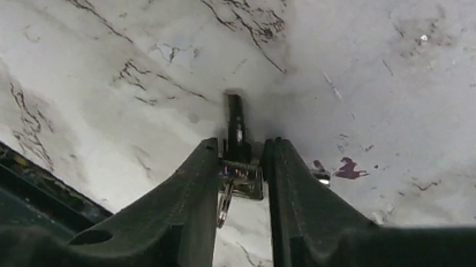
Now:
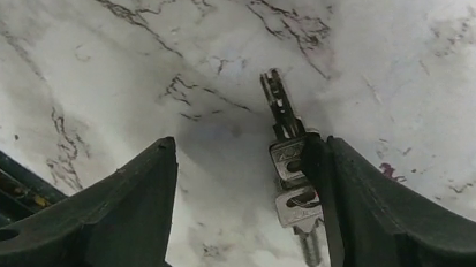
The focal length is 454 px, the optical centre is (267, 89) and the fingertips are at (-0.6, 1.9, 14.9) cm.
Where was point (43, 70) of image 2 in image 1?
out of view
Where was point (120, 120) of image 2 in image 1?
[77, 100]
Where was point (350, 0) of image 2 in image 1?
out of view
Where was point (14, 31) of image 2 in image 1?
out of view
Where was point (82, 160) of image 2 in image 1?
[46, 134]
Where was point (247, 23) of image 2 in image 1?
[196, 12]
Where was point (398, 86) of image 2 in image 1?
[359, 84]
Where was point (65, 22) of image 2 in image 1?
[10, 2]
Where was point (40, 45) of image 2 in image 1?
out of view
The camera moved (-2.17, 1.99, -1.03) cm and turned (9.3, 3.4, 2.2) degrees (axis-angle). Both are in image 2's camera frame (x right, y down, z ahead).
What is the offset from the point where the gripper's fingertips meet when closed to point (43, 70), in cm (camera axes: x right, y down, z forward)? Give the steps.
Match in image 1: out of view, so can't triangulate
Estimated depth ≈ 15.2 cm
Right of the camera = (x - centre x) · depth / focal length = (43 - 267) · 15.2 / 454 = -7.5 cm
Down from the camera = (y - centre y) · depth / focal length = (70 - 89) · 15.2 / 454 = -0.6 cm
Offset = (right, down, depth) - fingertips = (-7.5, -0.6, 15.2) - (-0.6, 1.9, 14.9) = (-6.9, -2.5, 0.3) cm
Between the fingers? no
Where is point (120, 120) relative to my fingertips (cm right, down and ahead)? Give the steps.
Match in image 1: (77, 100)
Lens distortion: small
Corrected for the turn = (77, 100) rotated by (-9.3, -3.4, -2.2) degrees = (43, 184)
Shift in x = 43 - 120 = -77 px
Pixels from centre = 43 - 267 = -224 px
Depth = (focal length · move right - pixels from centre · move ahead) / shift = (454 · (-2.17) - (-224) · (-1.03)) / (-77) = (-985.18 - 230.72) / (-77) = -1215.9 / (-77) = 15.8 cm
Right of the camera = (x - centre x) · depth / focal length = (120 - 267) · 15.8 / 454 = -5.1 cm
Down from the camera = (y - centre y) · depth / focal length = (120 - 89) · 15.8 / 454 = 1.1 cm
Offset = (right, down, depth) - fingertips = (-5.1, 1.1, 15.8) - (-0.6, 1.9, 14.9) = (-4.5, -0.8, 0.9) cm
Between the fingers? maybe
